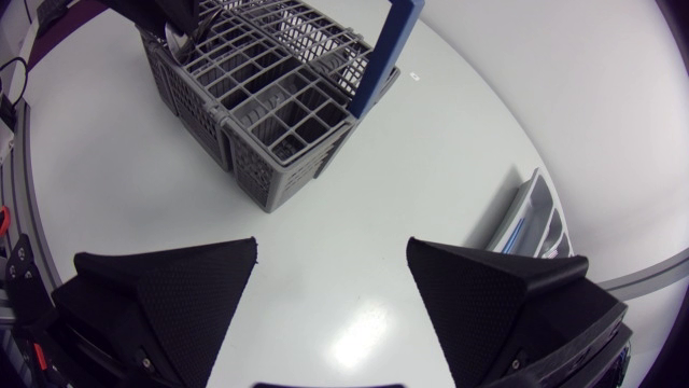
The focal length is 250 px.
### What depth does the camera see the basket near (270, 124) at? A rough figure will do.
approximately 6 in

### Which of the surface at (317, 225) and the surface at (446, 24) is at the greater distance from the camera?
the surface at (446, 24)

### How far does the camera sit from the surface at (440, 168)? A rough figure will do.
approximately 13 in

### does the grey drawer organizer near (530, 220) exceed 37 in in distance from the camera
no

### Determine whether the surface at (290, 43) is positioned at a distance of less than 4 in from the camera.
no

### distance camera the surface at (398, 247)
A rough figure will do.
approximately 11 in

